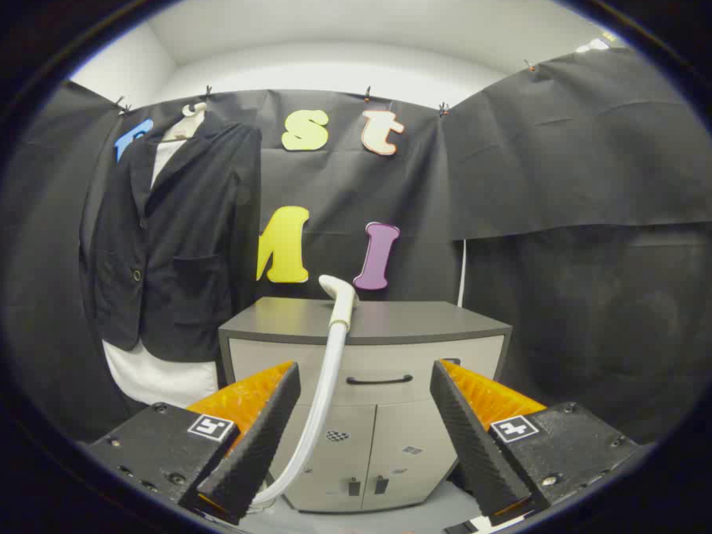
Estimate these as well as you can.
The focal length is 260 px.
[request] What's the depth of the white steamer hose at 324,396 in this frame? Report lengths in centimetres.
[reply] 29.2 centimetres
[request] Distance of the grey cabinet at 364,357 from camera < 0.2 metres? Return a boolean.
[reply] false
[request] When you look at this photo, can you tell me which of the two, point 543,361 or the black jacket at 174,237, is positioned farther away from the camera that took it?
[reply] point 543,361
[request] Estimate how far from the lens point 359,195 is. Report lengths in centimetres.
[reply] 99.6 centimetres
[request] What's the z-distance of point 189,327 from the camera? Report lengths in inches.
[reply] 16.0 inches
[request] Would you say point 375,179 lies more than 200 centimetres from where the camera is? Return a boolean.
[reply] false
